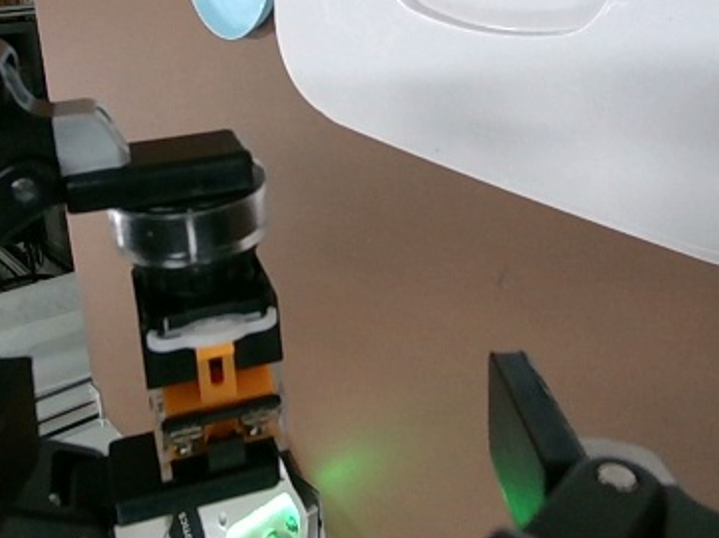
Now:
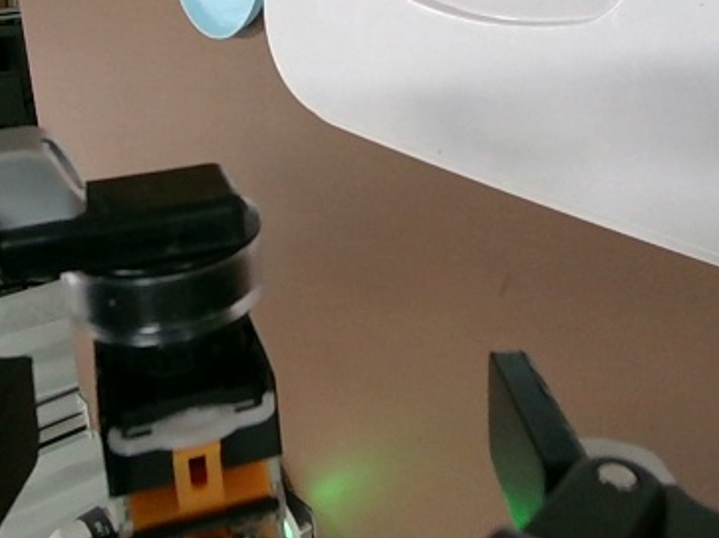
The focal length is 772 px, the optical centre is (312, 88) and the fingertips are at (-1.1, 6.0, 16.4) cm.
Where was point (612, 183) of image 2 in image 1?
[594, 180]
